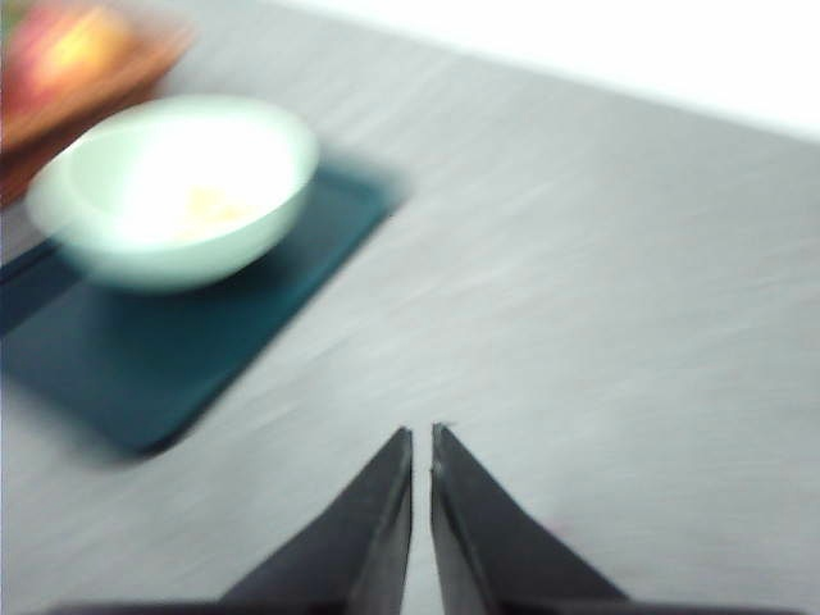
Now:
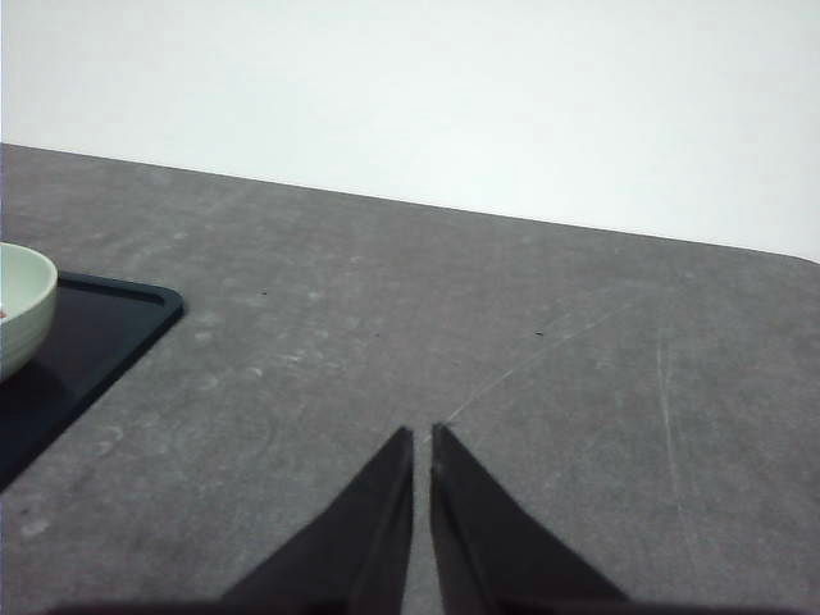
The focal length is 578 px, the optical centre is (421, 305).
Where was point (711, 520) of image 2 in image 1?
out of view
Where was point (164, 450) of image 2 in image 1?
[391, 346]
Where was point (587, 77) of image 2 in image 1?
out of view
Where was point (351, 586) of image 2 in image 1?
on the gripper
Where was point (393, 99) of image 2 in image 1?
out of view
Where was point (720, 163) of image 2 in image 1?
out of view
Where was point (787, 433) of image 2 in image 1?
out of view
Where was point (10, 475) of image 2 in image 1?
[266, 348]
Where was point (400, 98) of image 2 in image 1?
out of view
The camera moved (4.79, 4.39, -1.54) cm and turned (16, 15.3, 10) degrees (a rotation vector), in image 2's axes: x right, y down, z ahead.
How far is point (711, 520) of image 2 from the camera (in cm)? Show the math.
Same point in image 1: out of view, so can't triangulate
Estimated depth ≈ 30.9 cm
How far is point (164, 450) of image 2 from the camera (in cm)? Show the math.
Same point in image 1: (391, 346)
Lens distortion: small
Without the rotation = (391, 346) rotated by (-16, -15.3, -10) degrees = (247, 543)
Disparity in y = 543 - 450 = 93 px
Pixels from centre = 543 - 305 = 238 px
Depth = (focal length × move down - pixels from centre × move ahead) / disparity = (578 × 4.39 - 238 × (-1.54)) / 93 = (2537.42 - (-366.52)) / 93 = 2903.94 / 93 = 31.2 cm
